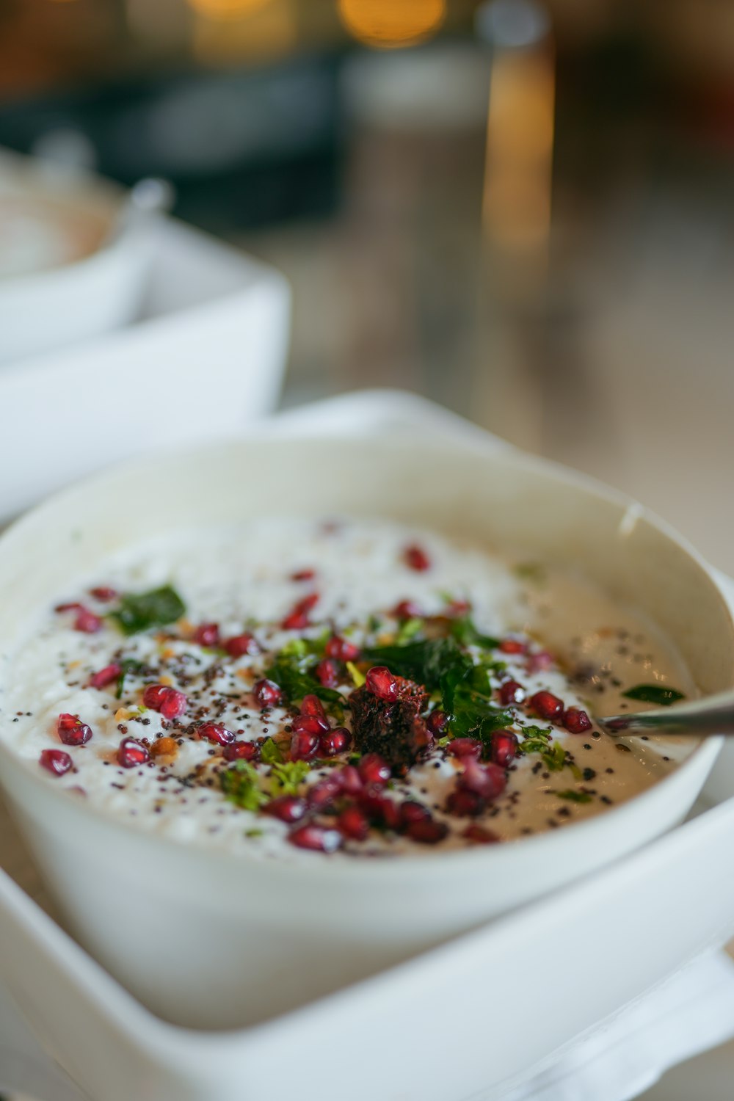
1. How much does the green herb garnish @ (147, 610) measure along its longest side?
Maybe 0.021 meters.
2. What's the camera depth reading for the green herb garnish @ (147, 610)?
It's roughly 0.470 meters from the lens.
